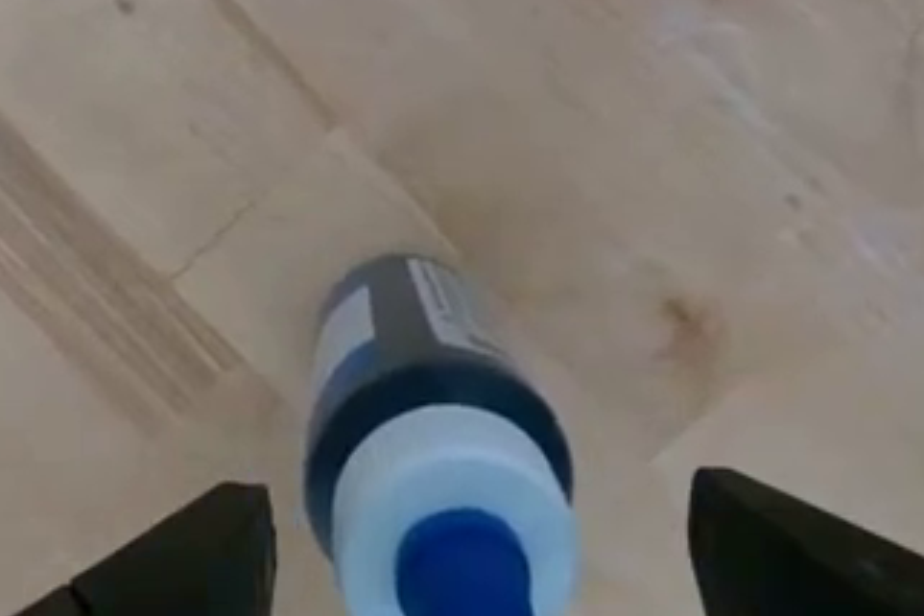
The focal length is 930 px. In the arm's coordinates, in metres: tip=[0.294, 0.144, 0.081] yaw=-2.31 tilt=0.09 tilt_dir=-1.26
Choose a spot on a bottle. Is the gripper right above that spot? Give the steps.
Bottle: at (438, 450)
Where the gripper would land: (485, 505)
Error right in the picture: about -0.007 m
Error up in the picture: about 0.012 m
Picture right, in the arm's axes = (cos(yaw), sin(yaw)) = (cos(-2.31), sin(-2.31)) = (-0.674, -0.739)
Picture up, in the arm's axes = (-sin(yaw), cos(yaw)) = (0.739, -0.674)
Move = error right * picture right + error up * picture up = -0.007 * (-0.674, -0.739) + 0.012 * (0.739, -0.674) = (0.014, -0.003) m
Target = tip + move = (0.294, 0.144) + (0.014, -0.003) = (0.308, 0.141) m
Distance to move = sqrt(0.014^2 + (-0.003)^2) = 0.014 m
Lined up (within 0.02 m)? 0.014 < 0.02, so yes
